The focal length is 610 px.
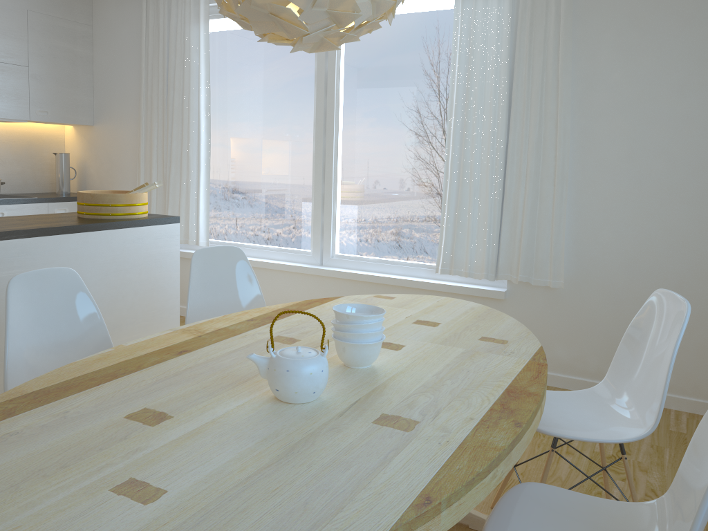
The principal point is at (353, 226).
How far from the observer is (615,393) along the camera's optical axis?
7.14 ft

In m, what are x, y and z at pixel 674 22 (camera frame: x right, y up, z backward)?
(1.69, 1.08, -3.22)

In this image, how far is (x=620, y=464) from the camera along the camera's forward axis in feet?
8.87

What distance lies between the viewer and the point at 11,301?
1.96 metres

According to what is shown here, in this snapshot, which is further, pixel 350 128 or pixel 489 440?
pixel 350 128

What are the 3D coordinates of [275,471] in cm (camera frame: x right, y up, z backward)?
(-14, -45, -111)

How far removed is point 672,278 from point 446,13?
81.5 inches

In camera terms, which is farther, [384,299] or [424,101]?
[424,101]

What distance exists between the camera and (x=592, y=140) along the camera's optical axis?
11.3 feet

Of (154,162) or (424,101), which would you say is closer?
(424,101)

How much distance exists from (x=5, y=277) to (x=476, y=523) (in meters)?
2.19

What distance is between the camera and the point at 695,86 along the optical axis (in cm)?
320

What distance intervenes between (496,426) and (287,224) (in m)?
3.39

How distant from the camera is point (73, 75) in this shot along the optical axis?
16.9 ft

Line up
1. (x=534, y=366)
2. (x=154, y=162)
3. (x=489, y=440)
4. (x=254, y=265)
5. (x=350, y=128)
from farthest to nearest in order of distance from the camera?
(x=154, y=162)
(x=254, y=265)
(x=350, y=128)
(x=534, y=366)
(x=489, y=440)

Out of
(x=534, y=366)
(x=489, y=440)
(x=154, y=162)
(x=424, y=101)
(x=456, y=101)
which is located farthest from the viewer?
(x=154, y=162)

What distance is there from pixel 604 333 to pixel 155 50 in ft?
12.7

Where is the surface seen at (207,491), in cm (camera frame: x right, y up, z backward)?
(-25, -45, -104)

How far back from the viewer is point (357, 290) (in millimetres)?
4243

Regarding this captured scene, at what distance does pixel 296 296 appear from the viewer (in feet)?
14.7

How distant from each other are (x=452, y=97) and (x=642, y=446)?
2.18 m

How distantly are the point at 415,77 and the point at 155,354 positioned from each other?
2811mm

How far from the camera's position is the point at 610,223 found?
344cm
